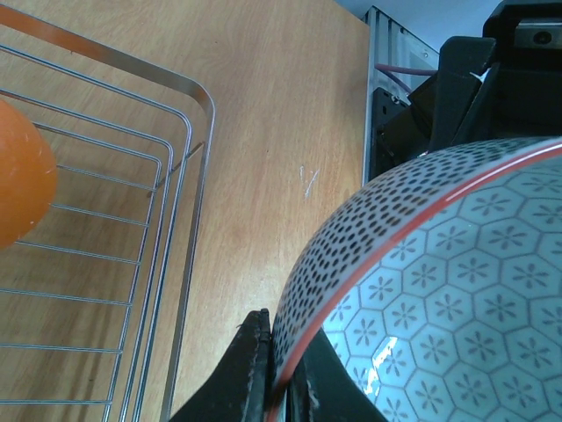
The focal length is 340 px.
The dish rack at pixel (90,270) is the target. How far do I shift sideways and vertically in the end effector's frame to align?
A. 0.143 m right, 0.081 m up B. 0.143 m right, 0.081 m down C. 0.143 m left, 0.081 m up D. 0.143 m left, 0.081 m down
D
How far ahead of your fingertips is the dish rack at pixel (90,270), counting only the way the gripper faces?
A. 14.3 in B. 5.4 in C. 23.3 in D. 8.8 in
B
